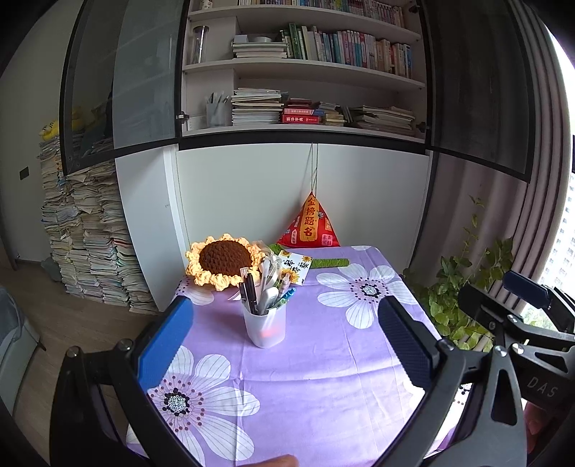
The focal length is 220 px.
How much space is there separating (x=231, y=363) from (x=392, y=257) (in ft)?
3.03

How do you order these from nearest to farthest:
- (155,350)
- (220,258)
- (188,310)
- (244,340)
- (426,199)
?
(155,350) → (188,310) → (244,340) → (220,258) → (426,199)

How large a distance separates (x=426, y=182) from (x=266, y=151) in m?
0.71

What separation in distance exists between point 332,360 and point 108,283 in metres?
1.29

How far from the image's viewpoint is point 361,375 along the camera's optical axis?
305 millimetres

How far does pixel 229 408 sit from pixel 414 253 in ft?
3.68

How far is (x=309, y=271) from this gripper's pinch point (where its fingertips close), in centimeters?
46.0

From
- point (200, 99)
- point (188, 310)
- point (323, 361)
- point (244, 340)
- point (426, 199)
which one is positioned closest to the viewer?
point (188, 310)

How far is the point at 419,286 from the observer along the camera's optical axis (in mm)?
767

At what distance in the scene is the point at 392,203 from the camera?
2.880 feet

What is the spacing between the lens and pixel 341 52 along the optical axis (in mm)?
703

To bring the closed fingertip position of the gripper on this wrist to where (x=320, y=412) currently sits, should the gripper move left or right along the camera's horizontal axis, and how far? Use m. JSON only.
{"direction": "right", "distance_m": 0.047}

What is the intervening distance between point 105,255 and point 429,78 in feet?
5.92

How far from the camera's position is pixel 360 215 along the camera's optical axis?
88.9 cm

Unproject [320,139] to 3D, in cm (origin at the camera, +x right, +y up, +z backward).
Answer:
(11.5, 35.2, -75.5)

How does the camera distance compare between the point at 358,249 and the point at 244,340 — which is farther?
the point at 358,249

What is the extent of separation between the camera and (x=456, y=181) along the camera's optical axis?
72.5 cm

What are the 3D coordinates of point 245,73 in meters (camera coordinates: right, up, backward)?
(-0.188, 0.699, -0.754)

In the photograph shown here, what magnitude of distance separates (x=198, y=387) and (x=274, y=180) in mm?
689

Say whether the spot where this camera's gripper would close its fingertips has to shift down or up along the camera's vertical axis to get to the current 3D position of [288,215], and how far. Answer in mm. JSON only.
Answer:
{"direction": "up", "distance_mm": 108}

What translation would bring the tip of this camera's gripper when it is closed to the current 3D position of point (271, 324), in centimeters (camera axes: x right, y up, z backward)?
(-2.9, -11.3, -21.0)

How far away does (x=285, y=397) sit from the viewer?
275mm

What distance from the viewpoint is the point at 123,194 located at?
0.67 meters

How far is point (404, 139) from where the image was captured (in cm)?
77.1

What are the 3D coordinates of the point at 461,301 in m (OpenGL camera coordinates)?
(0.113, -0.044, -0.107)

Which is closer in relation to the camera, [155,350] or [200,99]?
[155,350]

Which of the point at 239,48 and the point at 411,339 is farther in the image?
the point at 239,48
